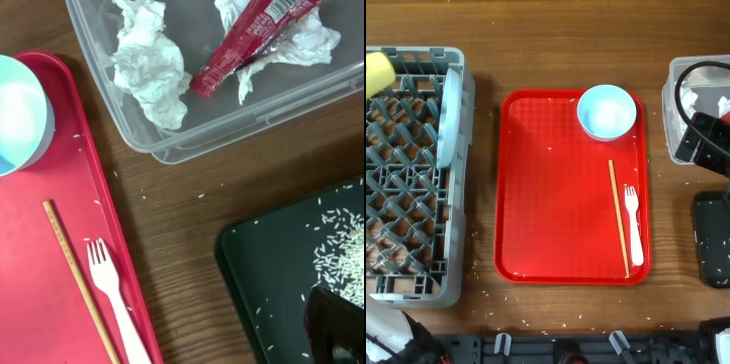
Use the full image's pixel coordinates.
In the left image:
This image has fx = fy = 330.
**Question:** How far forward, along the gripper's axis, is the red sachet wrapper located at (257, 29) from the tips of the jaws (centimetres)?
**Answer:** 25.0

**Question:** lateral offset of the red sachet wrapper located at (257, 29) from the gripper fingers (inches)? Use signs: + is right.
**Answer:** 3.8

